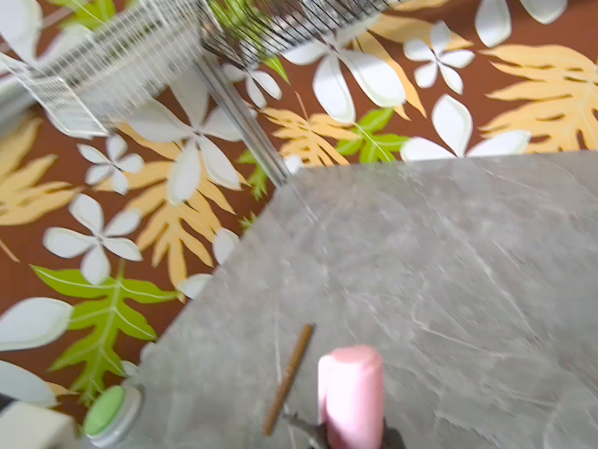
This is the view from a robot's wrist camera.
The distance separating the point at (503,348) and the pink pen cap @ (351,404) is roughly 33.8 cm.
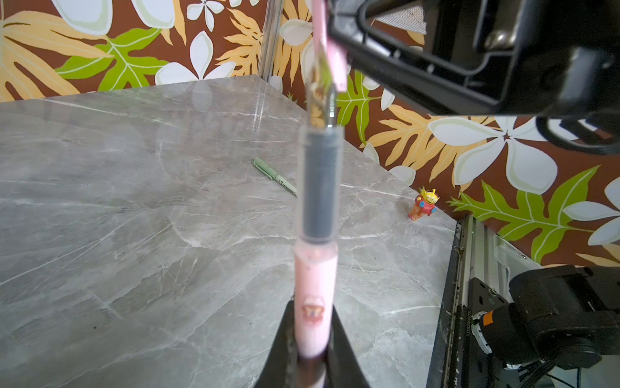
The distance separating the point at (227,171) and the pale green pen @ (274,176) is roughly 8.6 cm.
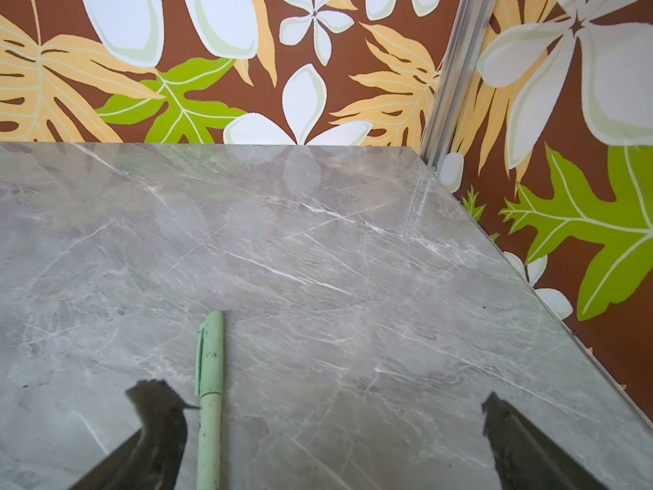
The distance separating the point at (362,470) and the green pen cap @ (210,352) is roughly 11.4 cm.
